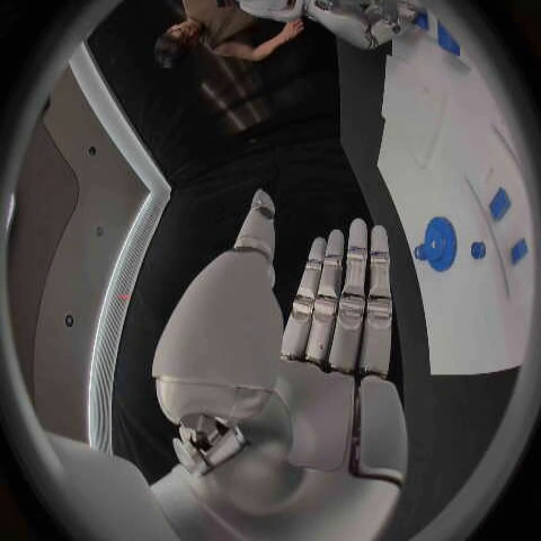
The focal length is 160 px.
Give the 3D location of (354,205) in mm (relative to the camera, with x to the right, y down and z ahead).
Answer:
(424, -272, 705)

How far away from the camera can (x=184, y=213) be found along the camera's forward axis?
1.21 meters

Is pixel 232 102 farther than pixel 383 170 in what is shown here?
Yes

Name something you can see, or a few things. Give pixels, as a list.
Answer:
- small blue knob (478,249)

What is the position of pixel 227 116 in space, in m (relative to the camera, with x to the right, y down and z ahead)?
(-0.352, -0.947, 0.915)

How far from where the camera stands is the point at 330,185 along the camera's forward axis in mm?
794

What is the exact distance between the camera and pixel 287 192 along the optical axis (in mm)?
876

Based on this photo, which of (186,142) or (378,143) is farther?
(186,142)

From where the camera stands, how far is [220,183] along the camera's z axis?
1164 millimetres

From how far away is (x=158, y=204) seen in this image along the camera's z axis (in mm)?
1378

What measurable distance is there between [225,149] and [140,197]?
3.402ft

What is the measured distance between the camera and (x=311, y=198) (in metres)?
0.81

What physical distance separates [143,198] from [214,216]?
1.05 meters

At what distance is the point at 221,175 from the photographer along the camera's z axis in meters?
1.20

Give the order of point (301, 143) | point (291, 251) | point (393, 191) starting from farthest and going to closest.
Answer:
point (301, 143)
point (291, 251)
point (393, 191)

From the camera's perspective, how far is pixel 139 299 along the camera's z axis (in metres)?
1.06

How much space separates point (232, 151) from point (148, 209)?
105.5 cm

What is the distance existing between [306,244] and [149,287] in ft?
4.17
